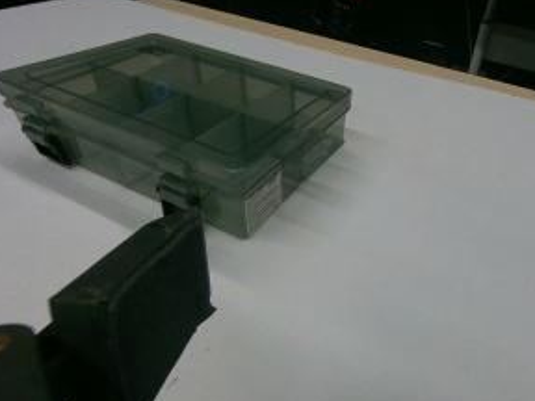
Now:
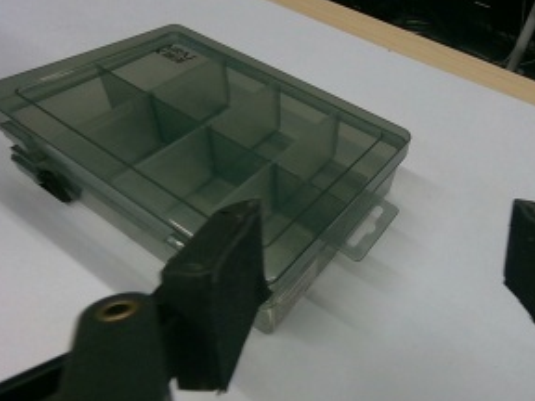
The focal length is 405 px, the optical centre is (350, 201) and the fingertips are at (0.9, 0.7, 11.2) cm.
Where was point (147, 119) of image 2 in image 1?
[134, 97]
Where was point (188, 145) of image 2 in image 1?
[170, 106]
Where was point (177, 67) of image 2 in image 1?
[157, 59]
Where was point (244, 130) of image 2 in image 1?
[215, 96]
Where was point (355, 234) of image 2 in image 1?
[309, 155]
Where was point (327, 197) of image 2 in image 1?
[280, 129]
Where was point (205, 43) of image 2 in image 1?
[179, 44]
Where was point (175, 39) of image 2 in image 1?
[154, 43]
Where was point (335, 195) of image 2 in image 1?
[286, 127]
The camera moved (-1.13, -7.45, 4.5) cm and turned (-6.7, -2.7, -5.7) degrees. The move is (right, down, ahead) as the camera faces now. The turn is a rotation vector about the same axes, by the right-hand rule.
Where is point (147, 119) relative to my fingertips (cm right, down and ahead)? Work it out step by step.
Same point in image 1: (134, 97)
Lens distortion: small
Corrected for the turn = (134, 97) rotated by (6.7, 2.7, 5.7) degrees = (164, 27)
Parallax in y = 27 - 119 = -92 px
Pixels from centre = 27 - 201 = -174 px
Depth = (focal length · move down - pixels from centre · move ahead) / parallax = (405 · (-7.45) - (-174) · 4.5) / (-92) = (-3017.25 - (-783)) / (-92) = -2234.25 / (-92) = 24.3 cm
Right of the camera = (x - centre x) · depth / focal length = (147 - 350) · 24.3 / 405 = -12.2 cm
Down from the camera = (y - centre y) · depth / focal length = (119 - 201) · 24.3 / 405 = -4.9 cm
Offset = (right, down, depth) - fingertips = (-12.2, -4.9, 24.3) - (0.9, 0.7, 11.2) = (-13.1, -5.6, 13.1) cm
Would the fingertips close on that exact spot? no
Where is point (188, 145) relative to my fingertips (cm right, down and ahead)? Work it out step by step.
Same point in image 1: (170, 106)
Lens distortion: small
Corrected for the turn = (170, 106) rotated by (6.7, 2.7, 5.7) degrees = (199, 40)
Parallax in y = 40 - 145 = -105 px
Pixels from centre = 40 - 201 = -161 px
Depth = (focal length · move down - pixels from centre · move ahead) / parallax = (405 · (-7.45) - (-161) · 4.5) / (-105) = (-3017.25 - (-724.5)) / (-105) = -2292.75 / (-105) = 21.8 cm
Right of the camera = (x - centre x) · depth / focal length = (188 - 350) · 21.8 / 405 = -8.7 cm
Down from the camera = (y - centre y) · depth / focal length = (145 - 201) · 21.8 / 405 = -3.0 cm
Offset = (right, down, depth) - fingertips = (-8.7, -3.0, 21.8) - (0.9, 0.7, 11.2) = (-9.6, -3.7, 10.6) cm
Would the fingertips close on that exact spot? no
